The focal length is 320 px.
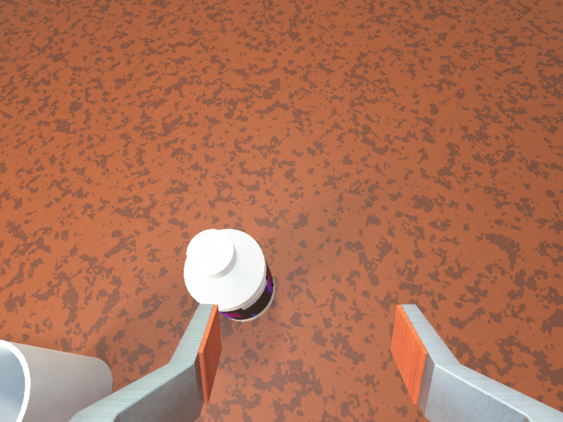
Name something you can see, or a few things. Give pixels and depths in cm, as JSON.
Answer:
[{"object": "bottle", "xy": [229, 273], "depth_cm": 21.1}, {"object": "cup", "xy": [48, 383], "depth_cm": 20.7}]

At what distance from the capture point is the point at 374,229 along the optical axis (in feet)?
1.094

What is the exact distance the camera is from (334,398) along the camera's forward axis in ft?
0.893

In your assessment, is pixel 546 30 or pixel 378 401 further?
pixel 546 30

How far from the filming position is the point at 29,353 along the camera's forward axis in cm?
20.6

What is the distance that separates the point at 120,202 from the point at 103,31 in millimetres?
318

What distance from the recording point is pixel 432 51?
0.434 m

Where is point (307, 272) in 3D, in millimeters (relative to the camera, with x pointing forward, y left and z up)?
(319, -26, -62)

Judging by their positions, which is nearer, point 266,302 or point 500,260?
point 266,302

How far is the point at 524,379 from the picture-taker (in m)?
0.269

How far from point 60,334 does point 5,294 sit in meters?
0.082

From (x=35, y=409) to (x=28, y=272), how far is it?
0.648ft

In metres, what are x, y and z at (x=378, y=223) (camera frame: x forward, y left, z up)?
(0.336, -0.103, -0.013)

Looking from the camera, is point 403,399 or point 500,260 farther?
point 500,260

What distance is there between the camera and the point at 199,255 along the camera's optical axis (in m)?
0.201

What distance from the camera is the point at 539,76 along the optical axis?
1.322ft

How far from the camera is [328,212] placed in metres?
0.345

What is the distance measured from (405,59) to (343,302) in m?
0.338
